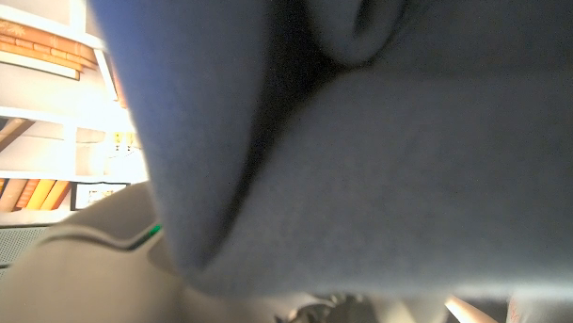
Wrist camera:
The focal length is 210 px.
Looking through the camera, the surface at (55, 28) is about 34 cm away.
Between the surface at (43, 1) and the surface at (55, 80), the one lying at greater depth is the surface at (55, 80).
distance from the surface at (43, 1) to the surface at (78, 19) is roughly 4 cm
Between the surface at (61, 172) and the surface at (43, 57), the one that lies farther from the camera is the surface at (61, 172).
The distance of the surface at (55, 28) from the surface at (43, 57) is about 5 cm.
